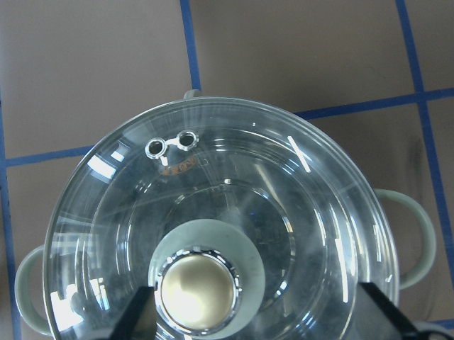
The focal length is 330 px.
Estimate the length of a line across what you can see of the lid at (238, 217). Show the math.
Real span ≈ 23.3 cm
Edge pixels: (51, 218), (384, 217)
Apparent span = sqrt((384 - 51)^2 + (218 - 217)^2) = 333 px
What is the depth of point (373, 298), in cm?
12.8
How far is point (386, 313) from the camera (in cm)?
11.7
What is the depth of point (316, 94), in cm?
36.2
